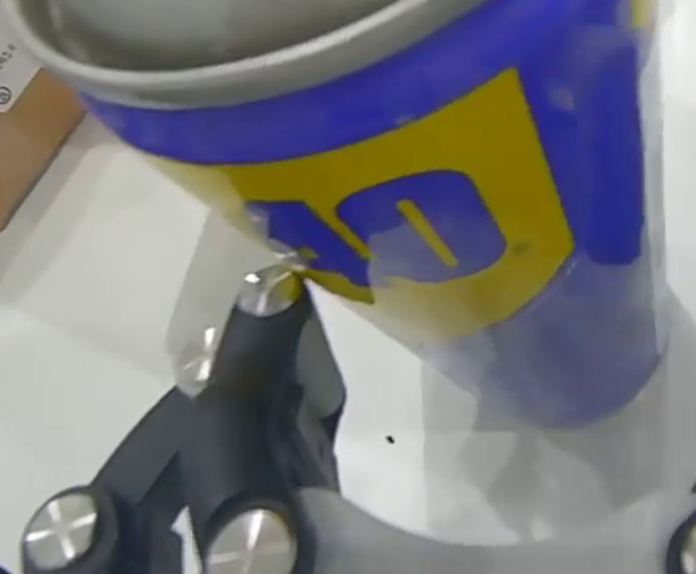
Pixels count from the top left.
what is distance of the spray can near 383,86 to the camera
0.057 m
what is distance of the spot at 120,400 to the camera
0.244 m
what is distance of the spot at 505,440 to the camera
0.181 m
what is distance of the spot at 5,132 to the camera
0.287 m
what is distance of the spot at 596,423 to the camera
0.167 m
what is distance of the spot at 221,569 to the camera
0.067 m
